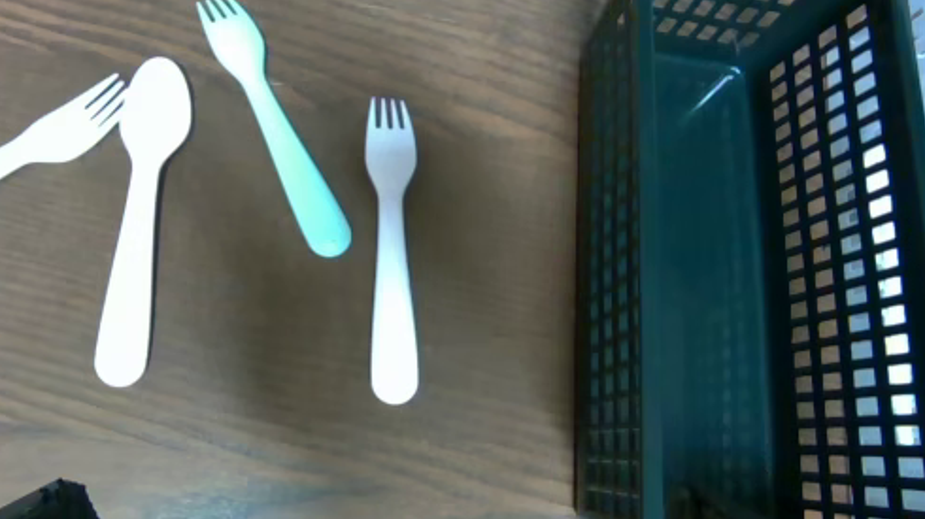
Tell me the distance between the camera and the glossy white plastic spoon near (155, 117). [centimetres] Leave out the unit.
30.3

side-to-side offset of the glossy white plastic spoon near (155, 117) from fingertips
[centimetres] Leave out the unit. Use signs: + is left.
+10.8

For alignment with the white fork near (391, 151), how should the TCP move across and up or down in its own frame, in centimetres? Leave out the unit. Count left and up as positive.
-1.0, +0.2

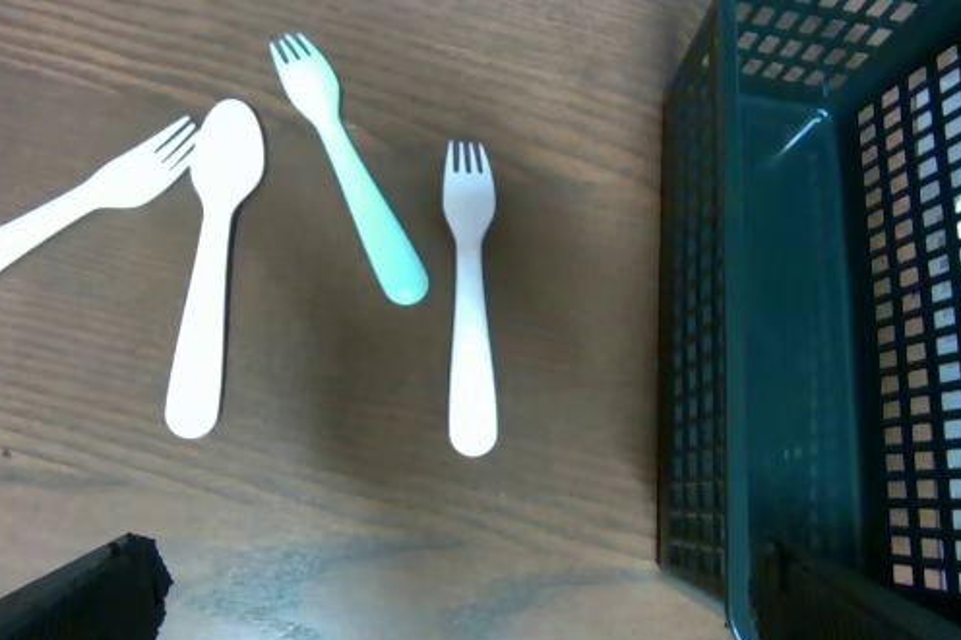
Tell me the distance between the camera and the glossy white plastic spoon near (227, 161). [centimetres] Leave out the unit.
30.3

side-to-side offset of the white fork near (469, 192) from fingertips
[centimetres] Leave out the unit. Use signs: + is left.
-1.0

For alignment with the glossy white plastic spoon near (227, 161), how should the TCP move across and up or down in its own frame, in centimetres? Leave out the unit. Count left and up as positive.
+10.8, +2.0

